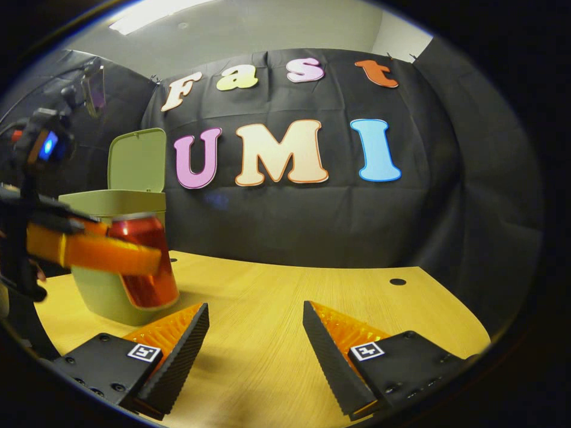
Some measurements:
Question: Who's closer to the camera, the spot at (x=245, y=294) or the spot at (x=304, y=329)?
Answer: spot at (x=304, y=329)

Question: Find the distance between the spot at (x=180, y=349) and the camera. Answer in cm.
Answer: 6.4

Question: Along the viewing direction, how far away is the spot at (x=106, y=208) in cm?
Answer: 19.6

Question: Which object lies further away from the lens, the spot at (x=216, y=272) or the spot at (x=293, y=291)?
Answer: spot at (x=216, y=272)

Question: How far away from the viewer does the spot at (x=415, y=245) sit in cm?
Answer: 64.1

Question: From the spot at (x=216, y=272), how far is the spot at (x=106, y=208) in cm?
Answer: 49.7

